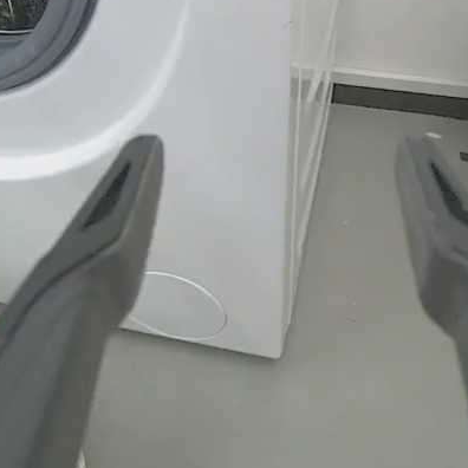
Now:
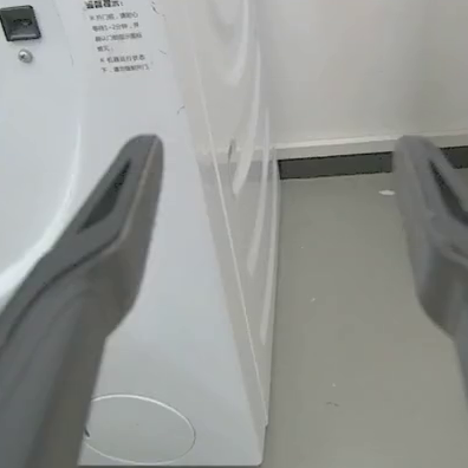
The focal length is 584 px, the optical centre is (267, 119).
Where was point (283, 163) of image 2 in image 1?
[337, 88]
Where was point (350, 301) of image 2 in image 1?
[381, 231]
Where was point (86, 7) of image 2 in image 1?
out of view
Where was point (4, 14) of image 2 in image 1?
out of view
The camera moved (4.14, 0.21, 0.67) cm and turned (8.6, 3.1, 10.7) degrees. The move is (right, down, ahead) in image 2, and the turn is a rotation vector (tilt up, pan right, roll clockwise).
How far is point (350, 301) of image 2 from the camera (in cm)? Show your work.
Same point in image 1: (381, 231)
Lens distortion: small
Corrected for the turn = (381, 231) rotated by (-8.6, -3.1, -10.7) degrees = (380, 302)
Shift in x = 380 - 350 = 30 px
Pixels from centre = 380 - 267 = 113 px
Depth = (focal length * move right - pixels from centre * move ahead) / shift = (584 * 4.14 - 113 * 0.67) / 30 = (2417.76 - 75.71) / 30 = 2342.05 / 30 = 78.1 cm
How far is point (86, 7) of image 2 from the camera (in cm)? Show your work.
Same point in image 1: out of view, so can't triangulate
Estimated depth: about 34.0 cm
